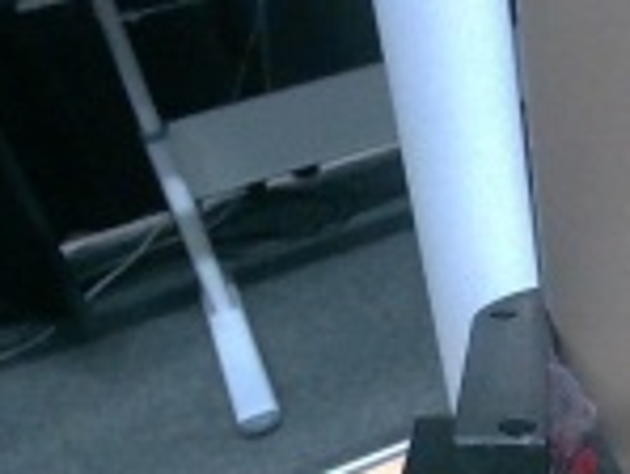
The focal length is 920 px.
[INFO] distance from camera to the surface at column 57, row 302: 1.9 metres
[INFO] farther from lens, the surface at column 306, row 217 or the surface at column 306, row 103: the surface at column 306, row 217
[INFO] measured depth of the surface at column 298, row 268: 1.9 metres
[INFO] shallower of the surface at column 264, row 65 and the surface at column 179, row 256: the surface at column 264, row 65
[INFO] the surface at column 90, row 179 camera depth: 2.0 metres
[INFO] estimated 3D distance, the surface at column 306, row 217 to the surface at column 90, row 179: 0.4 metres
